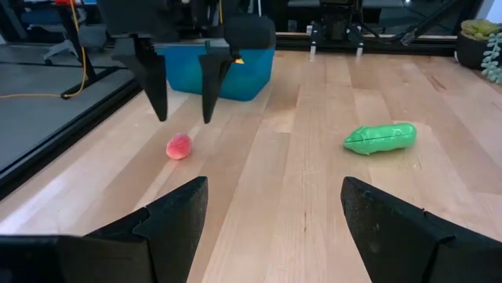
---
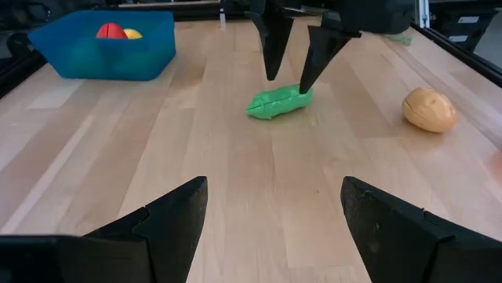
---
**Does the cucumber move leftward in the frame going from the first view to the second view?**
yes

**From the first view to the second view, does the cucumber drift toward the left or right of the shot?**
left

